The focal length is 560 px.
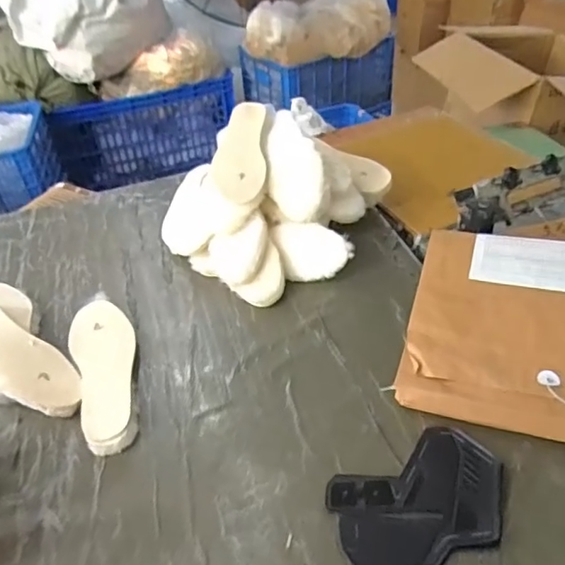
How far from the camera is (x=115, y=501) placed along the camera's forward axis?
2.101 feet

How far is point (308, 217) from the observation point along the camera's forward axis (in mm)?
857

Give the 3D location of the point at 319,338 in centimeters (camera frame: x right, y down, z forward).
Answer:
(5.3, 8.0, 78.8)

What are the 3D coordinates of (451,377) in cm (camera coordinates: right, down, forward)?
(20.5, 11.5, 67.5)

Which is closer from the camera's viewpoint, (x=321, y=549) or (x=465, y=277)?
(x=321, y=549)

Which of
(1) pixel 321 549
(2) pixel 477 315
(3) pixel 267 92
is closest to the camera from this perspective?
(1) pixel 321 549

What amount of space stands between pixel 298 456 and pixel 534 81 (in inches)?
41.60

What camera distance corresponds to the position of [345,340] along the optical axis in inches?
30.63

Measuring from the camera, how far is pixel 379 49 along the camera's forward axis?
2.23m

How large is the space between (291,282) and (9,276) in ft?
1.61

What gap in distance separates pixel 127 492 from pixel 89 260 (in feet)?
1.52

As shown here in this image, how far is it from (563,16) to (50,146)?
85.82 inches

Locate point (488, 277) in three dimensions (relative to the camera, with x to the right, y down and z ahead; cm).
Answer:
(28.0, -0.6, 75.6)

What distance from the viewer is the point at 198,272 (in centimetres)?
90.7

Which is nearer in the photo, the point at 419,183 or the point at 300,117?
the point at 419,183

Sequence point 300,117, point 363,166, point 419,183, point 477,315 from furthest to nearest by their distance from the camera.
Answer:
1. point 300,117
2. point 419,183
3. point 363,166
4. point 477,315

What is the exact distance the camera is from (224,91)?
2212 millimetres

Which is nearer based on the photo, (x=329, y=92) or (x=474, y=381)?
(x=474, y=381)

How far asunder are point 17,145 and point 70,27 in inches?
17.19

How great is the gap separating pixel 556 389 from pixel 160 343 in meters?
0.52

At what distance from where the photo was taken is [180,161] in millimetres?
2348

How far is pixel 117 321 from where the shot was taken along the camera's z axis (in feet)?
2.77

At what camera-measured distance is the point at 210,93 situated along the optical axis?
2204 mm
